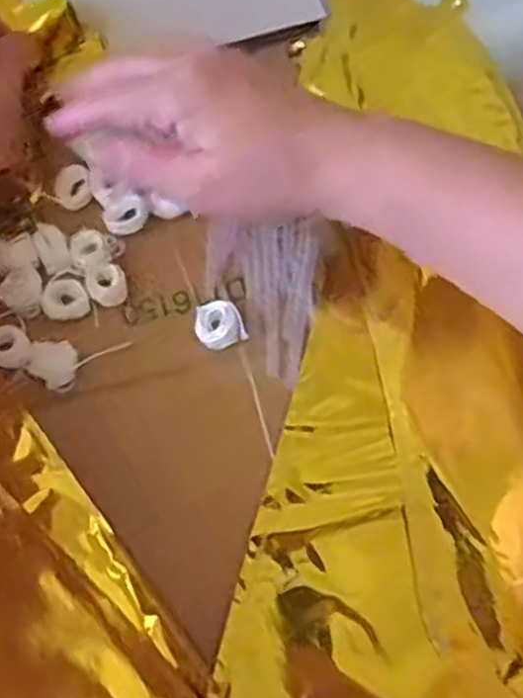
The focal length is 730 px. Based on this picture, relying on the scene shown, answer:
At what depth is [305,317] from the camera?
14.37 inches

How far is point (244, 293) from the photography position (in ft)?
1.21

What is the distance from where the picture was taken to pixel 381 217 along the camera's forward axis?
31.2 cm

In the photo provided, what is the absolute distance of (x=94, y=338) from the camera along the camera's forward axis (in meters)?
0.35

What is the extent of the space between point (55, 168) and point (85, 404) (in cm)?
12.5

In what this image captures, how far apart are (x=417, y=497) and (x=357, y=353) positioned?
7.4 cm

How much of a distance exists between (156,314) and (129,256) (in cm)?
3.4

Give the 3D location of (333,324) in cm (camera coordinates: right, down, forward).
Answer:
(3.6, -1.2, 36.4)

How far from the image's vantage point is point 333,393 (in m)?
0.36

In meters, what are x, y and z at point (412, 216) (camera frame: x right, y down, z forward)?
(0.062, -0.055, 0.306)

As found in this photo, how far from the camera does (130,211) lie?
1.195 ft

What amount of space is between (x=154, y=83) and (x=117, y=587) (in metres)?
0.22

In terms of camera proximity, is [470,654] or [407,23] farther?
[407,23]

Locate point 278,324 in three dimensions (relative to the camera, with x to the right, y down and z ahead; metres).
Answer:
(0.008, -0.012, 0.363)

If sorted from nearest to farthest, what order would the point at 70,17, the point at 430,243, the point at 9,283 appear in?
the point at 430,243 → the point at 9,283 → the point at 70,17

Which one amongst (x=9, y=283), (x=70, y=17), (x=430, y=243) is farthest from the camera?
(x=70, y=17)

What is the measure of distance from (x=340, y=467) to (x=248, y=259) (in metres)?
0.11

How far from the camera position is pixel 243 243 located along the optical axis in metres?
0.38

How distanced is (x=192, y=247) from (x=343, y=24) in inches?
6.37

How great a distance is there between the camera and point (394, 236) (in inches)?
12.47

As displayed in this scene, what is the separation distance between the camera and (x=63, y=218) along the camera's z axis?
0.37 metres

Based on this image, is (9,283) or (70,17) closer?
(9,283)

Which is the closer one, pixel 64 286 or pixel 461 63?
pixel 64 286
